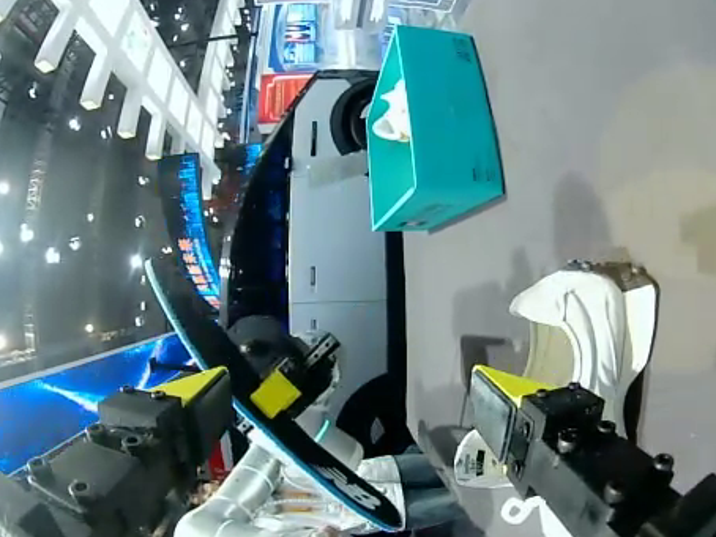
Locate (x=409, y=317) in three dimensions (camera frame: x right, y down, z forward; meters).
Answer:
(0.160, 0.153, 1.030)

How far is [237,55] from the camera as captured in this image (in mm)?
6170

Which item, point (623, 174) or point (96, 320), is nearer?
point (623, 174)

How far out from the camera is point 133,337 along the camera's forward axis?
5485mm

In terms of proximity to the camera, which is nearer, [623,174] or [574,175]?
[623,174]

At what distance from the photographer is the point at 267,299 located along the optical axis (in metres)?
2.777

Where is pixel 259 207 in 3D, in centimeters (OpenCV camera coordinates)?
(-84.0, -52.2, 273.1)

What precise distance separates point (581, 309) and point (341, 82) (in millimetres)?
3185

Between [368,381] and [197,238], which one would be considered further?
[197,238]

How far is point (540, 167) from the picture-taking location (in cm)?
35.5

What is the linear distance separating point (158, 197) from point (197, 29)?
4.021 m

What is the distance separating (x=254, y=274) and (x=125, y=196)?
4496 mm

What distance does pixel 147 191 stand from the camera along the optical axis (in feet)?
18.783

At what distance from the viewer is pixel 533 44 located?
30.9cm

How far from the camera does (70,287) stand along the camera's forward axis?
12.986 feet

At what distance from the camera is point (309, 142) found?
2.723 metres

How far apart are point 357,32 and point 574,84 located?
661.9 centimetres
